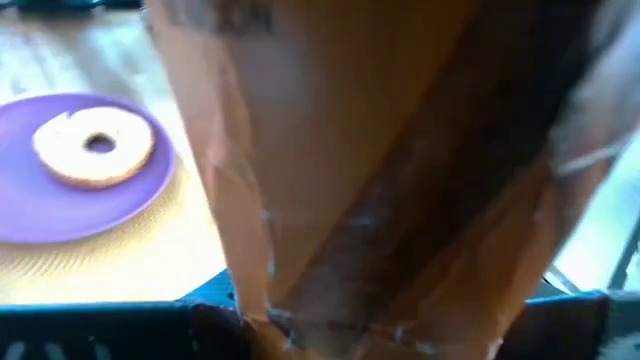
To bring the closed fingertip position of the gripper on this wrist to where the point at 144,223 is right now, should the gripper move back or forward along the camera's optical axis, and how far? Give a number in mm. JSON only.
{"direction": "forward", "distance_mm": 236}

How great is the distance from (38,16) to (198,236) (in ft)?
1.470

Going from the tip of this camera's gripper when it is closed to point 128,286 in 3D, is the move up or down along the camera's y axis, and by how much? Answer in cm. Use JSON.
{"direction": "down", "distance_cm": 8.1}

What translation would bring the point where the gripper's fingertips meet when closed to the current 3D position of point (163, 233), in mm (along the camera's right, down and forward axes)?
(-185, 38, 237)

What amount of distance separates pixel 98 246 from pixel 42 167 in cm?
11.1

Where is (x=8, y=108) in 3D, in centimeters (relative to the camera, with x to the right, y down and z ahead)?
(-34.6, -7.9, 35.0)

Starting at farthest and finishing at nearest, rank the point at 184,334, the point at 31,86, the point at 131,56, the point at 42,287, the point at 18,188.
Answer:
1. the point at 131,56
2. the point at 31,86
3. the point at 18,188
4. the point at 42,287
5. the point at 184,334

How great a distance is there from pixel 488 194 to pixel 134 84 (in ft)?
1.745

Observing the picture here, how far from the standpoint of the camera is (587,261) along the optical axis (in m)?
0.550

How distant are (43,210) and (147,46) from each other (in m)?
0.328

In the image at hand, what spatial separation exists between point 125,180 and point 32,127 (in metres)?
0.117

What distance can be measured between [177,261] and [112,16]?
1.539 ft

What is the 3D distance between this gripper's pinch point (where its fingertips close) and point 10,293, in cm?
33.2

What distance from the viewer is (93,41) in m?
0.493

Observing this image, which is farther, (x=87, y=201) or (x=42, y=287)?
(x=87, y=201)

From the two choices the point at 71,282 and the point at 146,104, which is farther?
the point at 146,104

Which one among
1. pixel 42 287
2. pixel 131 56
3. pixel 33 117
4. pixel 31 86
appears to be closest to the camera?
pixel 42 287

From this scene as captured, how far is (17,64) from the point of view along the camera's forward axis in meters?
0.422

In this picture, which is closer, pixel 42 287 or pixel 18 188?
pixel 42 287

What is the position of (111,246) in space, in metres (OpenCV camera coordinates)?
(-0.214, 0.065, 0.320)

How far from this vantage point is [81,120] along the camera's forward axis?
368 millimetres

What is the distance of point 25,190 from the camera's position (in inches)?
12.63

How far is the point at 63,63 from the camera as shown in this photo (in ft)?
1.467

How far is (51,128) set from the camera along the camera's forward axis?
13.73 inches

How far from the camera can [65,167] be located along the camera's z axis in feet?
1.069

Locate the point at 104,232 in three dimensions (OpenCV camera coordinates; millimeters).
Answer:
(-225, 52, 326)

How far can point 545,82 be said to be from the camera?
0.048m
